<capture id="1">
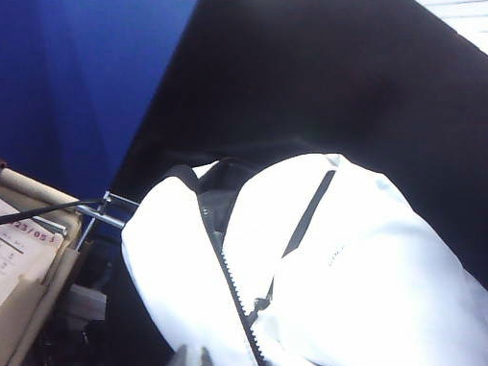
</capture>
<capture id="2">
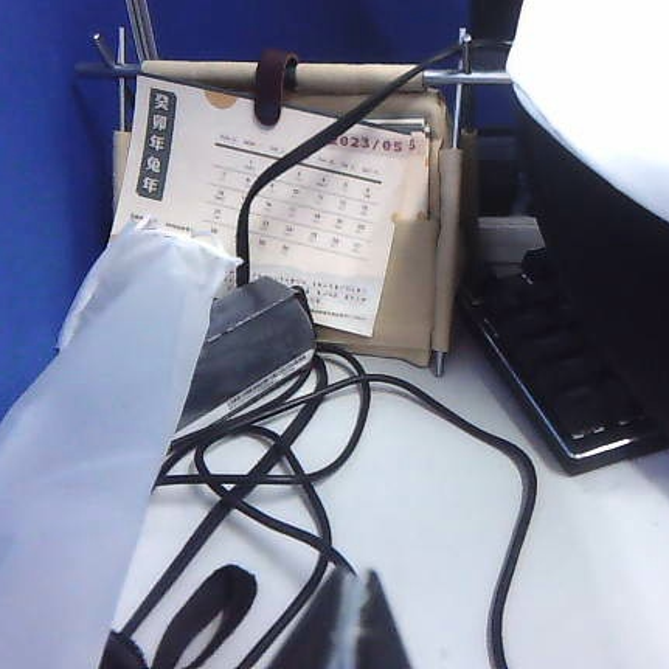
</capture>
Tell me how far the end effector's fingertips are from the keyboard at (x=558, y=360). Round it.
Roughly 11 inches
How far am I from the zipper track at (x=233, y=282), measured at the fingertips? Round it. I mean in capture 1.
Roughly 9 inches
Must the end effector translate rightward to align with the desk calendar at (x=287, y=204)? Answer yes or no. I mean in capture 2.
No
